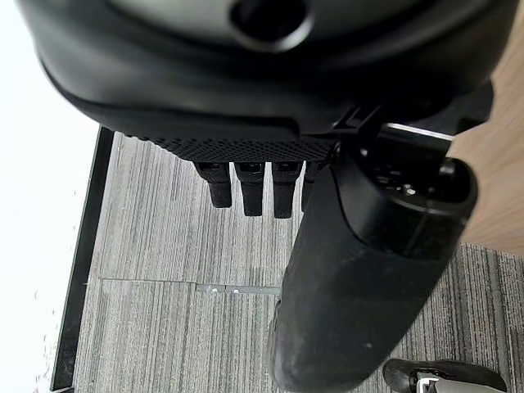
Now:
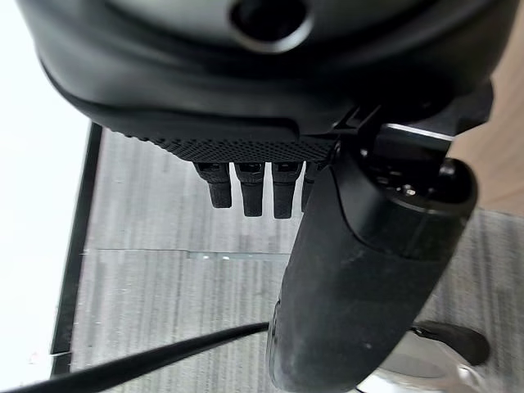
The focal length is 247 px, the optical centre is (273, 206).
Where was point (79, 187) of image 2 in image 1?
[82, 213]
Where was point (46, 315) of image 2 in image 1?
[47, 350]
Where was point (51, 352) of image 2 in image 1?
[52, 388]
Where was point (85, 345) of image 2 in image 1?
[87, 381]
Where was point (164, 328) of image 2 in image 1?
[171, 364]
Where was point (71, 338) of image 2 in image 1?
[73, 373]
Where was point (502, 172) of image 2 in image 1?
out of view
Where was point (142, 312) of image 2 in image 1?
[147, 347]
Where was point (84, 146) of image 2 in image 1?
[89, 172]
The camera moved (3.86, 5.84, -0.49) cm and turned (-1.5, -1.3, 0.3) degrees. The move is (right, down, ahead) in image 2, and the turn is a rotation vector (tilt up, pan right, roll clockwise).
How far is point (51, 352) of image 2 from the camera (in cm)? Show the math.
Match in image 1: (52, 388)
Lens distortion: too large to triangulate
Depth ≈ 58.6 cm
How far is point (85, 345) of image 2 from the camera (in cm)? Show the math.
Match in image 1: (87, 381)
Lens distortion: small
With the camera's turn undone = (87, 381) rotated by (1.5, 1.3, -0.3) degrees = (100, 370)
Disparity in y = 370 − 345 = 25 px
Pixels from centre = 370 − 206 = 164 px
Depth = (focal length × move down − pixels from centre × move ahead) ÷ disparity = (247 × 5.84 − 164 × (-0.49)) ÷ 25 = (1442.48 − (-80.36)) ÷ 25 = 1522.84 ÷ 25 = 60.9 cm
